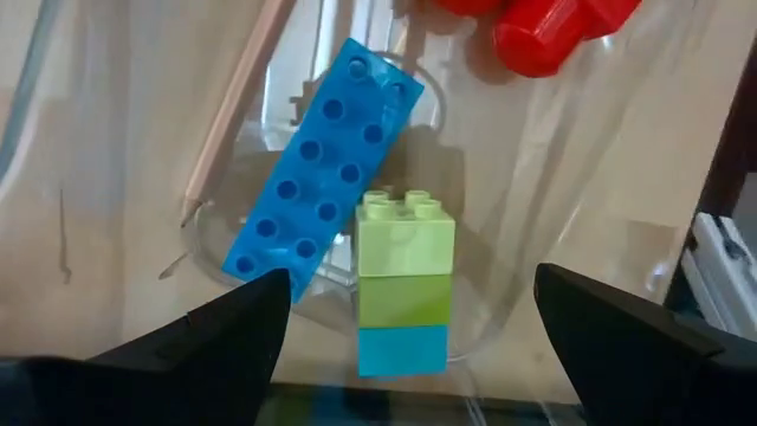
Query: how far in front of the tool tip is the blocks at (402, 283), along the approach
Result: 0.4 in
